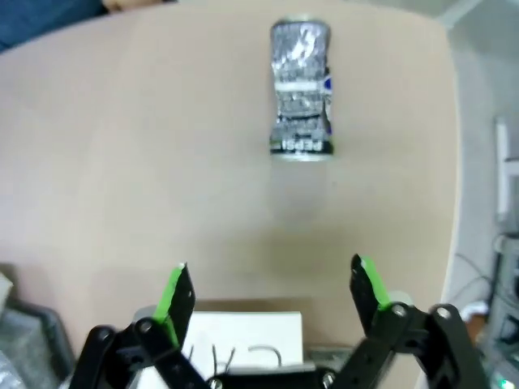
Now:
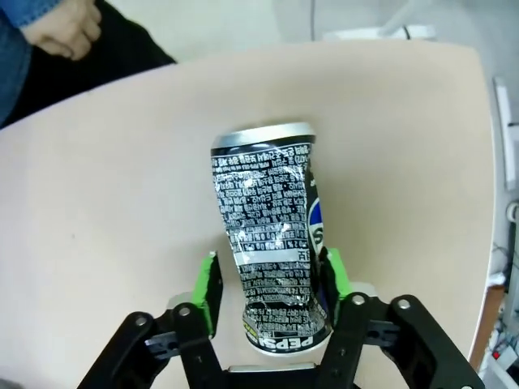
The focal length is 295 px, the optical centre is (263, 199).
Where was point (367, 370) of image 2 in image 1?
[360, 243]
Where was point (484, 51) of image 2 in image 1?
[489, 90]
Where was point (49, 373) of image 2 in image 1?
[65, 237]
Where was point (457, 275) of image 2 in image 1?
[431, 173]
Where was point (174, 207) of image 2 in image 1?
[239, 81]
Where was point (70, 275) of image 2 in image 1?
[136, 127]
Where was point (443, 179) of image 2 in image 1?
[417, 99]
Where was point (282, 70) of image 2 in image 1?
[320, 18]
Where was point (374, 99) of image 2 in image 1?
[373, 43]
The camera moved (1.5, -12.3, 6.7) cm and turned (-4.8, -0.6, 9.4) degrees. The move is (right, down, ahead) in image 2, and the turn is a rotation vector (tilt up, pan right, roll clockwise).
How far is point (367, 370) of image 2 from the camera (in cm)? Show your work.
Match in image 1: (360, 243)
Lens distortion: too large to triangulate
Estimated depth: about 18.3 cm
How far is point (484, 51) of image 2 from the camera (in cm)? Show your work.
Match in image 1: (489, 90)
Lens distortion: too large to triangulate
Estimated depth: about 88.3 cm
